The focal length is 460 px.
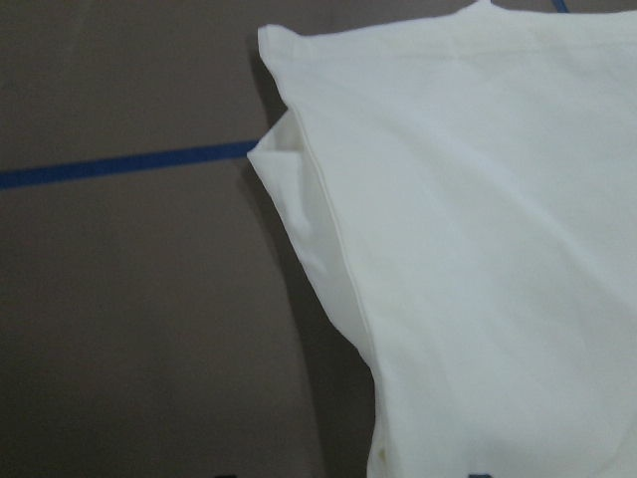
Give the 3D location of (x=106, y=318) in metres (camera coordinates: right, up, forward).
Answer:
(-0.100, -0.036, 0.218)

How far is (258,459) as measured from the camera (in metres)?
0.207

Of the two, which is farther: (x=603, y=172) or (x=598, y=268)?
(x=603, y=172)

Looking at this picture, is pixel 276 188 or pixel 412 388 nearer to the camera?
pixel 412 388

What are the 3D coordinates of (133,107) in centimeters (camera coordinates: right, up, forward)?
(-10.3, 7.5, 25.7)

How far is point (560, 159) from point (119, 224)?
25.0 centimetres

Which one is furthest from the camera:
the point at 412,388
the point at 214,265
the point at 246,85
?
the point at 246,85

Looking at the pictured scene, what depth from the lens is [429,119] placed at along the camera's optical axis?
266mm

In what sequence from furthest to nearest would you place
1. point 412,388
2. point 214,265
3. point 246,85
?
point 246,85
point 214,265
point 412,388

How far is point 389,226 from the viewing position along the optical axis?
0.773 ft

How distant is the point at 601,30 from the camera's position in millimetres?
322

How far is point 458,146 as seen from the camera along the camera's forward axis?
0.262 meters

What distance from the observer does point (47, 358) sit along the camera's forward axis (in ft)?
0.684

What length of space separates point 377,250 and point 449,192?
0.188 ft

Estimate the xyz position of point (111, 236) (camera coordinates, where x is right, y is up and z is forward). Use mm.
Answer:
(-103, 3, 231)

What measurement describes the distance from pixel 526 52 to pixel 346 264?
0.202m

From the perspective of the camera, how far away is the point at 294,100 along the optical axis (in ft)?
0.839

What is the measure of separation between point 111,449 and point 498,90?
28.6 centimetres

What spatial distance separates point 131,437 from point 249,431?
0.051m

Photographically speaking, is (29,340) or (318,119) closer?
(29,340)

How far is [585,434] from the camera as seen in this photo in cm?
22.0

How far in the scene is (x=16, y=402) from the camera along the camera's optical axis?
0.658ft

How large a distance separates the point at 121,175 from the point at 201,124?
0.051 meters
